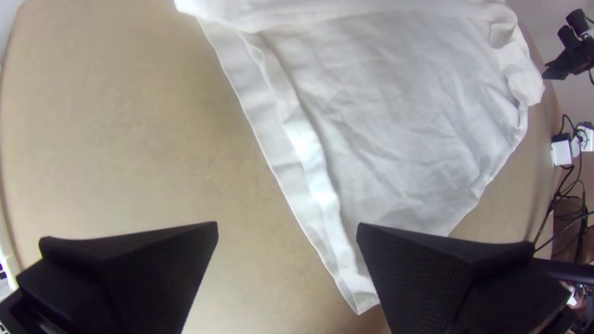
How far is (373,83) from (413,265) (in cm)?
16.3

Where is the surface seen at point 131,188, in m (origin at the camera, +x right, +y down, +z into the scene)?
(-0.120, 0.016, 0.144)

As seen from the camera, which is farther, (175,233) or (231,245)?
(231,245)

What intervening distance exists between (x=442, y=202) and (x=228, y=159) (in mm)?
188

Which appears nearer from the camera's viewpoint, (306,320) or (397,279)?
(397,279)

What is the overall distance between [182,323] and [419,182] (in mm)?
197

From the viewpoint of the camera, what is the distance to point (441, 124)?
0.665ft

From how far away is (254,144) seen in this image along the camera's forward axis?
165 millimetres

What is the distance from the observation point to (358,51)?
189 mm

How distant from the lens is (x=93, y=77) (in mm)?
141

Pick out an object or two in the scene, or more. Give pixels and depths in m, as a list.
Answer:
- shirt (399,116): 0.191 m

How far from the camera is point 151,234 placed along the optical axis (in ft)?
0.214

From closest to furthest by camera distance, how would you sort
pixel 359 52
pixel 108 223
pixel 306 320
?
pixel 108 223, pixel 306 320, pixel 359 52

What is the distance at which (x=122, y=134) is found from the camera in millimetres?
145

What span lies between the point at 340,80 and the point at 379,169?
0.078 metres

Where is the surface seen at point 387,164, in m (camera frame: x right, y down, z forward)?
(0.073, -0.002, 0.183)

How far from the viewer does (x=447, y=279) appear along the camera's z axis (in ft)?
0.164

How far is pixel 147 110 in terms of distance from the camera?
151 millimetres
